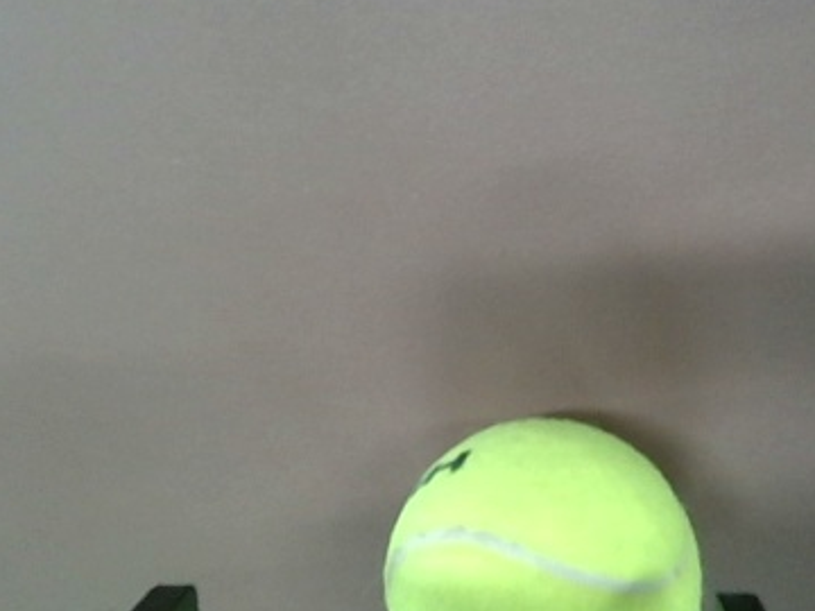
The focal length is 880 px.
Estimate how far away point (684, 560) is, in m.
0.152
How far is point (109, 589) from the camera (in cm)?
25.1
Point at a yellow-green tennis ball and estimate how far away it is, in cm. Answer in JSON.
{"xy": [544, 571], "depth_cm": 13.9}
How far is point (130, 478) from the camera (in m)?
0.238
